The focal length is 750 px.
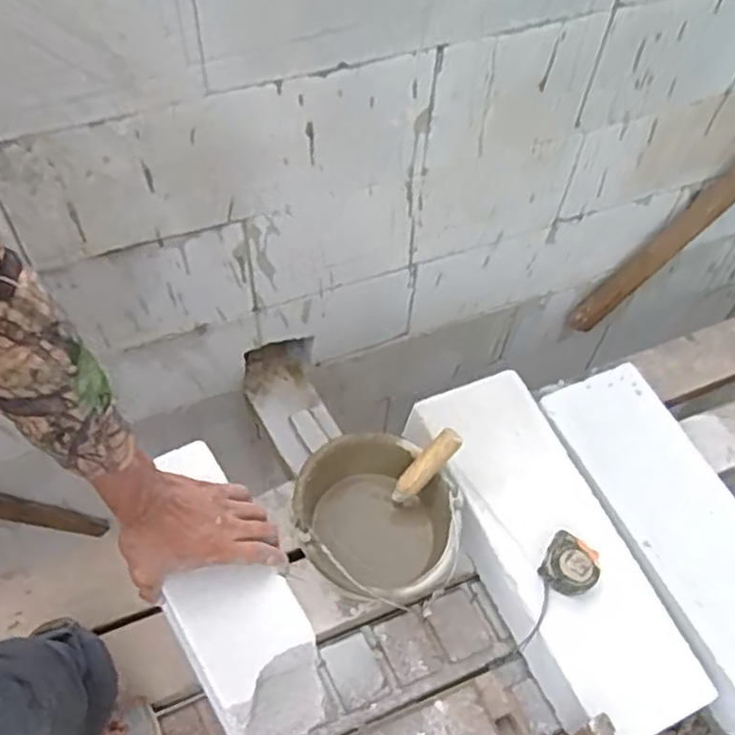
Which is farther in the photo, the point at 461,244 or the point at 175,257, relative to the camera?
the point at 461,244

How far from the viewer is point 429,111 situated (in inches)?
47.06

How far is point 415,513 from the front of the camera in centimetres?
114.6

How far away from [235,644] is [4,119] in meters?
0.680

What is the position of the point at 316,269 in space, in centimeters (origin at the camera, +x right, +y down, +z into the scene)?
(-8.7, -15.9, 134.6)

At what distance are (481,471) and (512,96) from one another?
22.71 inches

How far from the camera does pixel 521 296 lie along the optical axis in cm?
168.8

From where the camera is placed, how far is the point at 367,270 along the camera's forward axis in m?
1.408

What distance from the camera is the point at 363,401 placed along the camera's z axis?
5.906ft

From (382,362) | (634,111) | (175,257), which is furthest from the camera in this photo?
(382,362)

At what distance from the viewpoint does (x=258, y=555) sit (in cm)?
64.7

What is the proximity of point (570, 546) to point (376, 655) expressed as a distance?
338 mm

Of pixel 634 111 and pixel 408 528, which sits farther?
pixel 634 111

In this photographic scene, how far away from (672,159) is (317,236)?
725 mm

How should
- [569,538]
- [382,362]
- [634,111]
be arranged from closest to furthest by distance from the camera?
[569,538] < [634,111] < [382,362]

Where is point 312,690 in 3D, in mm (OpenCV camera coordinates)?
(-57, 328, 720)

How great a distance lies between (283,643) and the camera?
0.621 metres

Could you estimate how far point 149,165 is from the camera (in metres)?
1.071

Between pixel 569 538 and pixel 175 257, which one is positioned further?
pixel 175 257

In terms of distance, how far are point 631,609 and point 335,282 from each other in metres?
0.755

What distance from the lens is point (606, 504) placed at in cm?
117.5

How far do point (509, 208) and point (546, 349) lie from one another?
539 millimetres

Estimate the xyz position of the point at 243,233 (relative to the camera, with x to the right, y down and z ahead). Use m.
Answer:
(-0.190, -0.197, 1.219)
